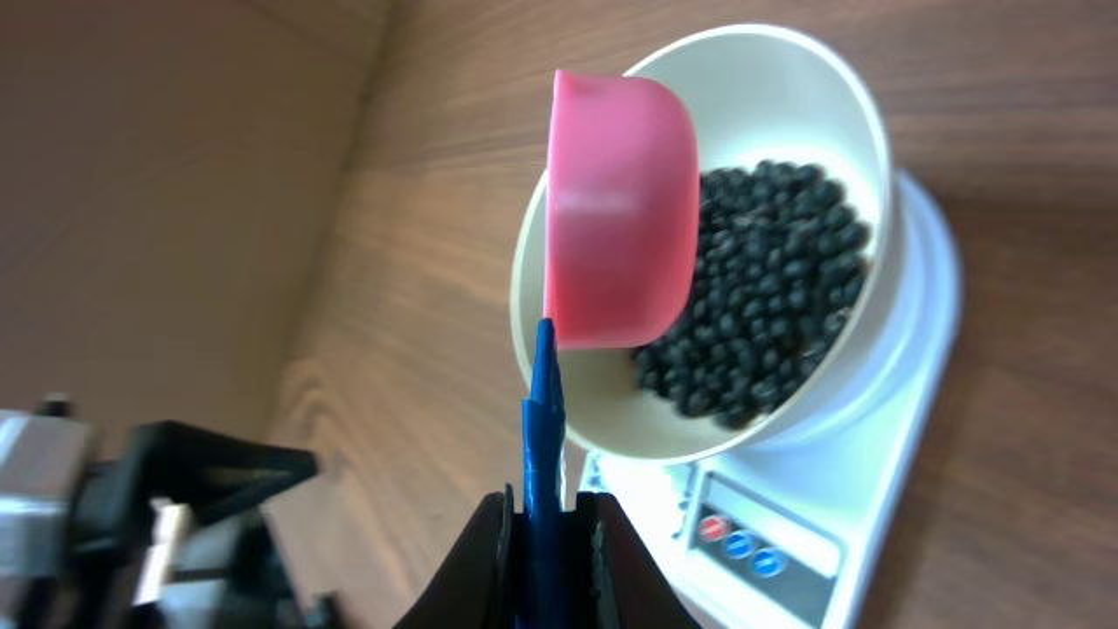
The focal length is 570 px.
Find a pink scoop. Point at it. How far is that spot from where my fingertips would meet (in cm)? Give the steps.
Where the fingertips would meet: pixel (551, 521), depth ~ 9.5 cm
Pink scoop: pixel (622, 151), depth ~ 12.5 cm
Forward = object depth - fingertip depth = 12.5 - 9.5 = 3.0 cm
Right of the fingertips ~ 1.6 cm
Down from the fingertips ~ -7.1 cm
Total distance = sqrt(forward**2 + right**2 + down**2) = sqrt(3.0**2 + 1.6**2 + (-7.1)**2) = 7.9 cm
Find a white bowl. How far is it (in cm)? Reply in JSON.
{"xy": [778, 102], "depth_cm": 22.6}
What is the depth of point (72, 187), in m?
0.69
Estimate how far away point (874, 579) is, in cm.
22.5
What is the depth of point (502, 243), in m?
0.48
